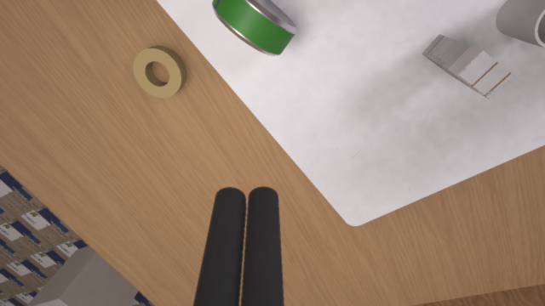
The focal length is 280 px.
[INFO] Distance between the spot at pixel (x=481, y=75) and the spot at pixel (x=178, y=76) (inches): 12.7
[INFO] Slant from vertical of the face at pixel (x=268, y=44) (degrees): 51
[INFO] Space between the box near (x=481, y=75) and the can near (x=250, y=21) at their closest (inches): 5.8
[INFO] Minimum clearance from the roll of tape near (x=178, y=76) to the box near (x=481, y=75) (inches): 11.4
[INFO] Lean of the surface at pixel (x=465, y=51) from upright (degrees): 0
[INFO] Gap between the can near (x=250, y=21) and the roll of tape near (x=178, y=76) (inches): 3.5
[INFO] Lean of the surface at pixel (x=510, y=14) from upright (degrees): 3
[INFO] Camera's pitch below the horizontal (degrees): 59
